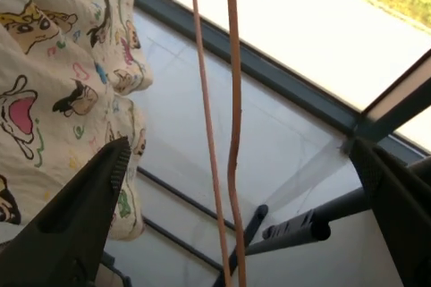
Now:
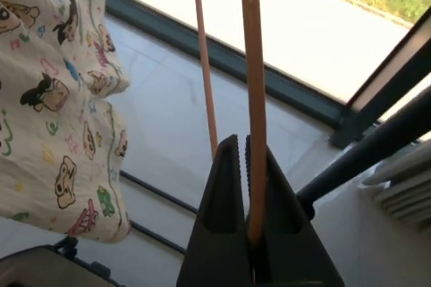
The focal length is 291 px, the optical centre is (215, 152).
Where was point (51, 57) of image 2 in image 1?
[83, 61]
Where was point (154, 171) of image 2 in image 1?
[163, 164]
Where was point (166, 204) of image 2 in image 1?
[173, 198]
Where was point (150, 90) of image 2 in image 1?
[165, 83]
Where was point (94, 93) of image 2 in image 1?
[118, 91]
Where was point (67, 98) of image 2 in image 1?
[95, 103]
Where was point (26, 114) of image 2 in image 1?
[56, 121]
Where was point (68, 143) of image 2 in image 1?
[92, 146]
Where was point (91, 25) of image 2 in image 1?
[119, 21]
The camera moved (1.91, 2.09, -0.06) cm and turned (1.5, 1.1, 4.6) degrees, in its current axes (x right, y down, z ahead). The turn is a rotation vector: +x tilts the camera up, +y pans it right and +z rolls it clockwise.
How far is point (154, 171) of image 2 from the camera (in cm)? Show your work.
Match in image 1: (163, 164)
Lens distortion: small
Corrected for the turn = (163, 164) rotated by (-1.5, -1.1, -4.6) degrees = (159, 176)
Disparity in x = 159 - 154 = 5 px, too small to triangulate
Depth ≈ 118.1 cm
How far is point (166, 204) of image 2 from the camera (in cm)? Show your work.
Match in image 1: (173, 198)
Lens distortion: small
Corrected for the turn = (173, 198) rotated by (-1.5, -1.1, -4.6) degrees = (171, 209)
Disparity in x = 171 - 166 = 5 px, too small to triangulate
Depth ≈ 113.4 cm
